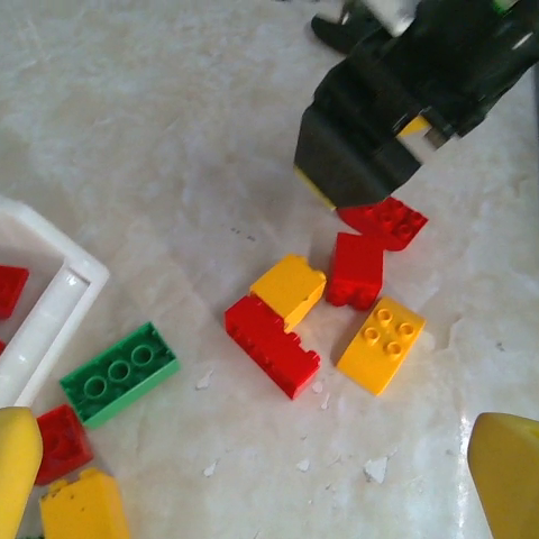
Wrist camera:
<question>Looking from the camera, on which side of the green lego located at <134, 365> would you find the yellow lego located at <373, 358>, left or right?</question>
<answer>right</answer>
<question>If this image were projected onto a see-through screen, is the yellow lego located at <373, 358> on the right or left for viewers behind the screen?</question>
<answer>left</answer>
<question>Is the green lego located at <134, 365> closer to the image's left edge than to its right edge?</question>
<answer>yes</answer>
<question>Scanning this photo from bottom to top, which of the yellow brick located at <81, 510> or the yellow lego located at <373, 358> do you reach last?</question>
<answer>the yellow lego</answer>
